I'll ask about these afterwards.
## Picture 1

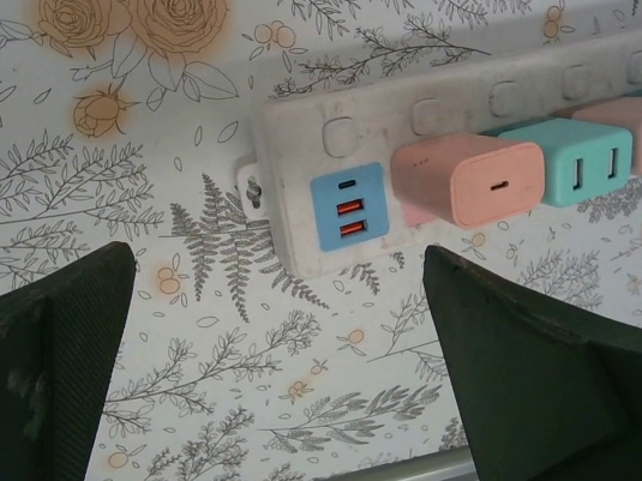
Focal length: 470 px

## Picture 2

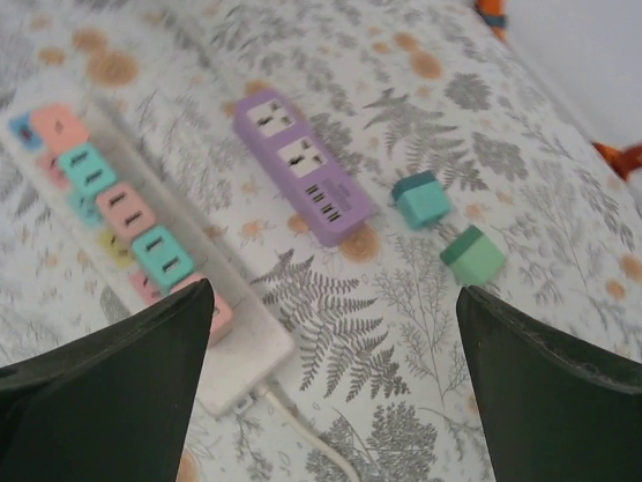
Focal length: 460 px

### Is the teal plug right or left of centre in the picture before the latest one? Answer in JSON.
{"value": "right"}

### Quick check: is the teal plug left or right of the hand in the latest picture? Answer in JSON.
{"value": "right"}

